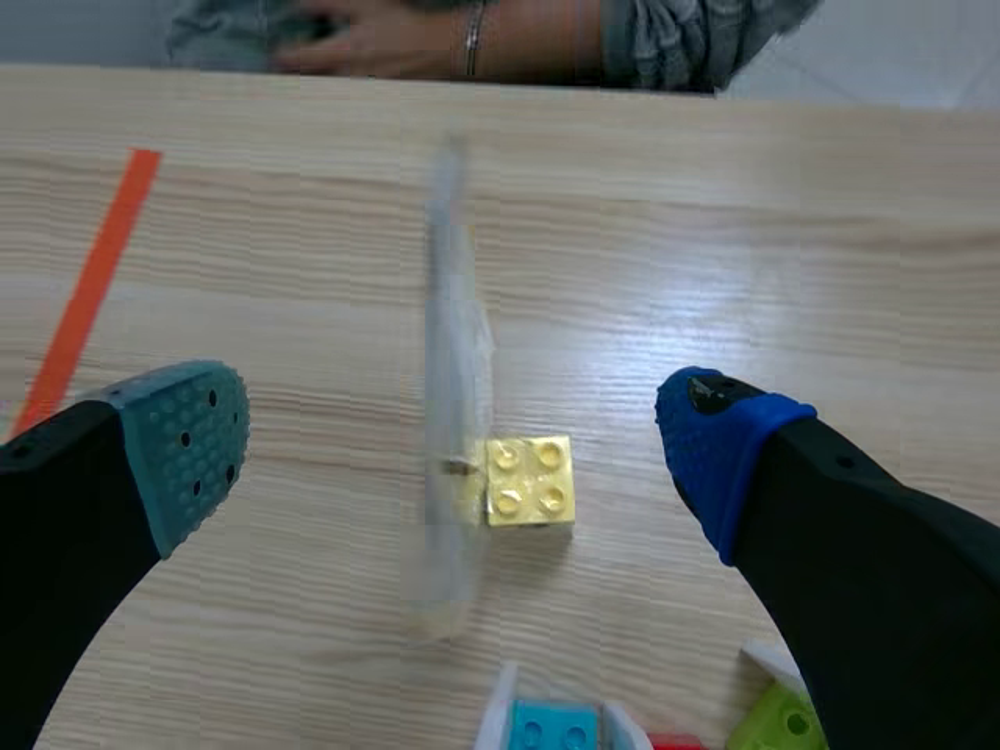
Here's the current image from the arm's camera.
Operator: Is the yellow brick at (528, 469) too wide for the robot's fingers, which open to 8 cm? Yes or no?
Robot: No.
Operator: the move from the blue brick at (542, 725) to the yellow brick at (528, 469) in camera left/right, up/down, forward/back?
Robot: 0.5 cm left, then 9.6 cm up, then 1.5 cm forward.
